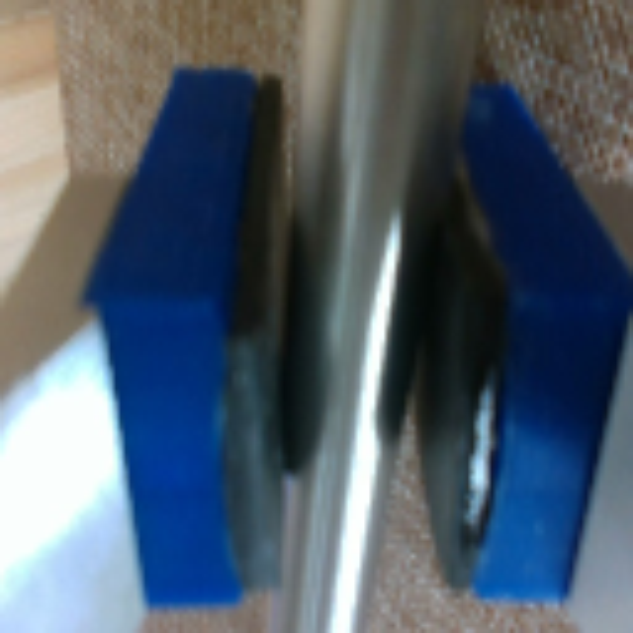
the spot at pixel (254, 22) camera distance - 28.6 cm
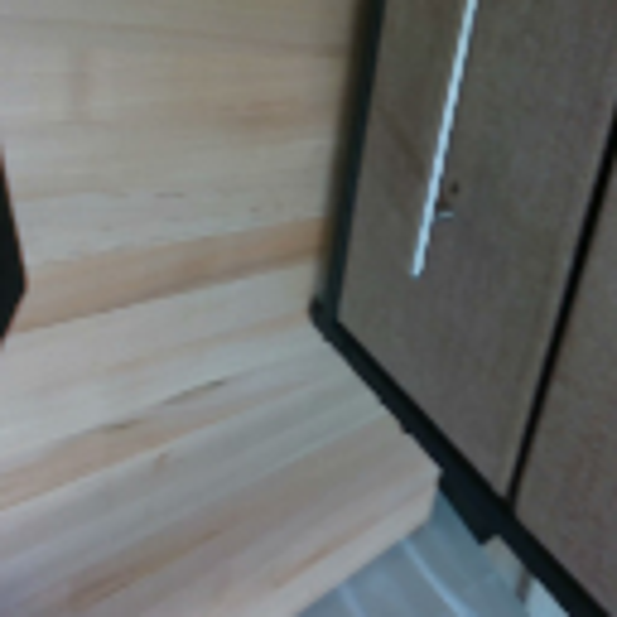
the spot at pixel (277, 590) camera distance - 73.1 cm
